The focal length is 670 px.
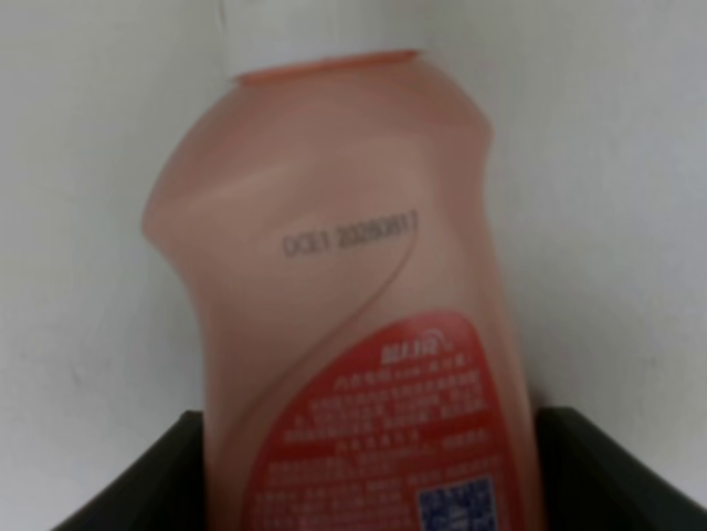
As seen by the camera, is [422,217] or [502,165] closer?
[422,217]

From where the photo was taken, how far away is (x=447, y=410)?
0.091 m

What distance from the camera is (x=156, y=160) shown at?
11.4cm

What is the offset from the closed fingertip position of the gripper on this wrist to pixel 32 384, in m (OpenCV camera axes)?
(-0.063, -0.009, 0.000)

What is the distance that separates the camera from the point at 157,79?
0.111 m

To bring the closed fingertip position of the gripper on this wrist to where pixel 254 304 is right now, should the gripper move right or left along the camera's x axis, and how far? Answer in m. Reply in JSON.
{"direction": "left", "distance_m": 0.017}

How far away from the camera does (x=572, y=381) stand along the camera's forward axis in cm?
12.1

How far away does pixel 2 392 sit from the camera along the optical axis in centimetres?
12.5

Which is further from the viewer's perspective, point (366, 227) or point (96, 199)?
point (96, 199)

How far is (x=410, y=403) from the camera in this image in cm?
9.0

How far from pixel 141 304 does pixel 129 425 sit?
0.078 feet

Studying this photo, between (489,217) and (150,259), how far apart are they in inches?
2.34

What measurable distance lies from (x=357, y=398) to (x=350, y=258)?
0.063ft

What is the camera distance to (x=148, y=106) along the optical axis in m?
0.112

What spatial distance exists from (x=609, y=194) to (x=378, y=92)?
0.050 metres

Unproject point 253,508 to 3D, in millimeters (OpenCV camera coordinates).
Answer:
(-15, 34, 96)

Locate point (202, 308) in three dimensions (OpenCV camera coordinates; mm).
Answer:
(-23, 5, 97)

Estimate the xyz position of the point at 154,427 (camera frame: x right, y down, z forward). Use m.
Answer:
(-0.038, 0.029, 0.126)

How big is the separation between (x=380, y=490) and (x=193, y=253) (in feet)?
0.136

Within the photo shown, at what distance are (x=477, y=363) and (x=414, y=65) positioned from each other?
4.0cm

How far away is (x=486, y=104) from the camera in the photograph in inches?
4.35

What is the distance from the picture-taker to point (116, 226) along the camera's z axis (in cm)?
11.7

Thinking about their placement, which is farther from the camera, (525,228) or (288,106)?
(525,228)

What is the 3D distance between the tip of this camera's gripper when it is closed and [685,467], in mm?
57
